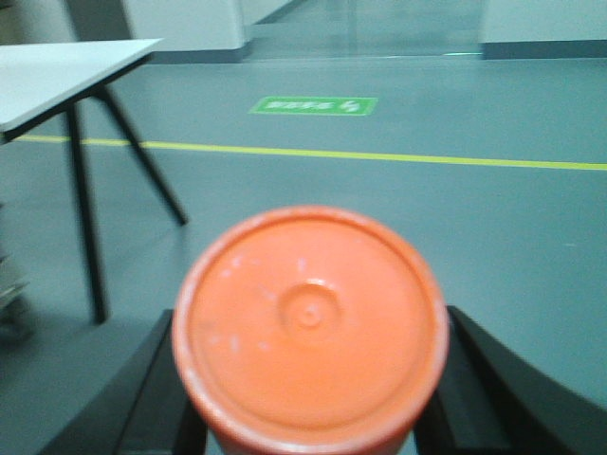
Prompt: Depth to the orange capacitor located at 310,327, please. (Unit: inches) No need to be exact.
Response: 4 in

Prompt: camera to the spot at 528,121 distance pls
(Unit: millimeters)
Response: 2471 mm

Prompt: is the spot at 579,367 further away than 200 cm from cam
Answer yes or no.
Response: no

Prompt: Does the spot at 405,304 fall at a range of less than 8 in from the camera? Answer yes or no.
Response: yes

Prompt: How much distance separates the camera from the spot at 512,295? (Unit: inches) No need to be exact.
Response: 57 in

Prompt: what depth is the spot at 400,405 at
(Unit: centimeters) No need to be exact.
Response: 8 cm

